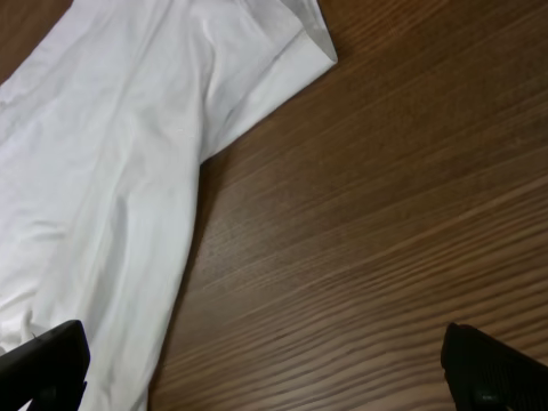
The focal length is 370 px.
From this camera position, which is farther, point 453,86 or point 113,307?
point 113,307

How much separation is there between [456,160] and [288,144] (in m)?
0.115

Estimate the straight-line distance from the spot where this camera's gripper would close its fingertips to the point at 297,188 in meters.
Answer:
0.191

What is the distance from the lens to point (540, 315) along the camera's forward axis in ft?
0.774

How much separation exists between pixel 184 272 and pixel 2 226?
0.235 m

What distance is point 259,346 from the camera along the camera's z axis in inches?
12.32

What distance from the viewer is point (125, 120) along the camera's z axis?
1.037 ft

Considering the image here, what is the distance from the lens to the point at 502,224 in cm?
23.5

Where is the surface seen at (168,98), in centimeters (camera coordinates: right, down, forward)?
(-8.3, -8.4, 28.9)

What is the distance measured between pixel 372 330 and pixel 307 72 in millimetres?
194

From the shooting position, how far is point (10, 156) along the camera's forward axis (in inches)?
14.98

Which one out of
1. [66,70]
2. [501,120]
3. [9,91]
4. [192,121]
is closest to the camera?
[501,120]

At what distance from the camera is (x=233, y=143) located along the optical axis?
0.292 meters

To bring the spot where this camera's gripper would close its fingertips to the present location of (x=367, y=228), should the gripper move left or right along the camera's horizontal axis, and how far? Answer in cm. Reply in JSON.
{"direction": "right", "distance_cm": 6.7}

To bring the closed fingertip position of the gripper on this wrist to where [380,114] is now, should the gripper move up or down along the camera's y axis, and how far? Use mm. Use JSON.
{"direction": "up", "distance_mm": 96}

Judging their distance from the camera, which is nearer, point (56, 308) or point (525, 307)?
point (525, 307)

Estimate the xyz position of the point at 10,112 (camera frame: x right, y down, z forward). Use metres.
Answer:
(-0.264, -0.093, 0.367)

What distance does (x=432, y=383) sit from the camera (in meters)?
0.267

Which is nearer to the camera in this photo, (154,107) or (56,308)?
(154,107)

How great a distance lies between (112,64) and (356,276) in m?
0.271

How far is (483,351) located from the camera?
0.079m

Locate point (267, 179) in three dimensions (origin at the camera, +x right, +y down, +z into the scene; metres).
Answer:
(-0.005, -0.020, 0.286)

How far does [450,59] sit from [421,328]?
0.597ft

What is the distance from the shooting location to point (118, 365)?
14.63 inches

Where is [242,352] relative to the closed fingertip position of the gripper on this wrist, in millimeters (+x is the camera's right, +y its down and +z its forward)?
(-27, 92, 225)

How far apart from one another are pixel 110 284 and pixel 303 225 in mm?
208

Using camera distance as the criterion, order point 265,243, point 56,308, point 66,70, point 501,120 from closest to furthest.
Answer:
point 501,120 < point 265,243 < point 66,70 < point 56,308
